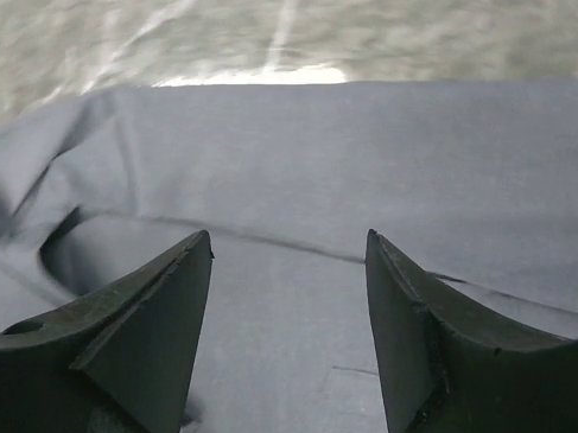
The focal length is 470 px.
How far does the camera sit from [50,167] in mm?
304

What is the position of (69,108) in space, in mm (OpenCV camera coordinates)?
(-138, -68, 291)

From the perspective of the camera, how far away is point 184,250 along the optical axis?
125 millimetres

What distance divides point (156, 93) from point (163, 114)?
1.3 centimetres

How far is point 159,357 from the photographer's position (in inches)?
3.94

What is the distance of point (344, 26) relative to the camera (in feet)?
0.77

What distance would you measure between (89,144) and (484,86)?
231 mm

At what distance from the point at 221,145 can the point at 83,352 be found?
207 millimetres

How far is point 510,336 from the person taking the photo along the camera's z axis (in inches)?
2.74

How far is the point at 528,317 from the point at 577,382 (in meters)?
0.22

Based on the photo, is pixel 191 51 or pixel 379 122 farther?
pixel 191 51

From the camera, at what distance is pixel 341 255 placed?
256 mm

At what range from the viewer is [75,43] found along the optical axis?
28.4cm

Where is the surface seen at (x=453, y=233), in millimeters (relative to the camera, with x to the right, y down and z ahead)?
(84, 8, 235)

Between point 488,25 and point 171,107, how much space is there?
176 millimetres

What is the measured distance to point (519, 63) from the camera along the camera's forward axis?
0.21m

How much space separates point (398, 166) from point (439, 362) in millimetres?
181

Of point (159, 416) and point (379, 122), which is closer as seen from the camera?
point (159, 416)

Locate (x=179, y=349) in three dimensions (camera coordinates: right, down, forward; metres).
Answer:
(-0.026, 0.032, 0.116)

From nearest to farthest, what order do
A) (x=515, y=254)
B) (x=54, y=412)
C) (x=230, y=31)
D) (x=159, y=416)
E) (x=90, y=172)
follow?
(x=54, y=412)
(x=159, y=416)
(x=515, y=254)
(x=230, y=31)
(x=90, y=172)

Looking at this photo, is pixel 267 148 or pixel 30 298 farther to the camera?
pixel 30 298

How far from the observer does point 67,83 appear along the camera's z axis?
0.955 ft

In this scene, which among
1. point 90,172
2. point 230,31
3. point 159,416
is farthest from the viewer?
point 90,172
